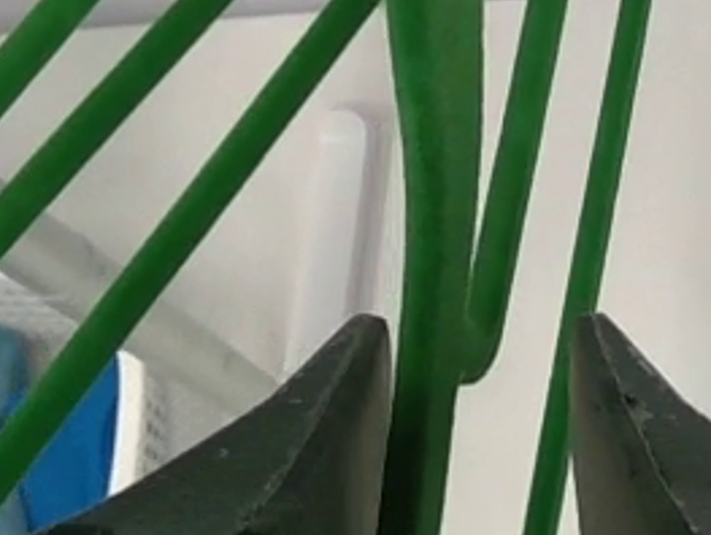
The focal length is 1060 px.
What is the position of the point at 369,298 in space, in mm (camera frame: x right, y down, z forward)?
(9, 16, 594)

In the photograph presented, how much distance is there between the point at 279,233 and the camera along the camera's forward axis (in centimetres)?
62.6

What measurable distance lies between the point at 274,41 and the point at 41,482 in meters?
0.294

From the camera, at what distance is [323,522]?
0.094 meters

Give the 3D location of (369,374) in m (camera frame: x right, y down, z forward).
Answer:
(0.002, 0.012, 0.126)

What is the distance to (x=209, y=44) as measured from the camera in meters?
0.690

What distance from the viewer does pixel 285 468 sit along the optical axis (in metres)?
0.092

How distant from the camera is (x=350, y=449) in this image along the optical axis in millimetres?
110

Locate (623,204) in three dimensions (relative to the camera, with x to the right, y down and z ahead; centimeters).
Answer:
(14.7, -3.5, 56.8)

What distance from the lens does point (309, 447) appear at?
0.319 feet

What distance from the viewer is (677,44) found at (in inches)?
23.28

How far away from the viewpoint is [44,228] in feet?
1.094

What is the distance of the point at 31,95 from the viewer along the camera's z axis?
71.6 centimetres
